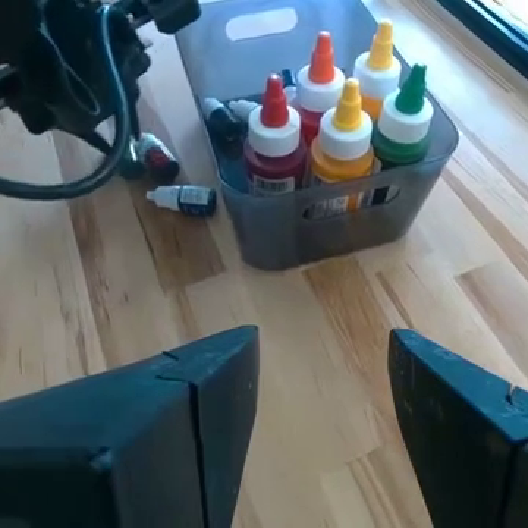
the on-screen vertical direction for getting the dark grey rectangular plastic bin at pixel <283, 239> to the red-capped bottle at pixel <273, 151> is up
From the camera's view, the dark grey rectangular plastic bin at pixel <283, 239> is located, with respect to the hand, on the left.
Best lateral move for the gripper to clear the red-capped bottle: right.
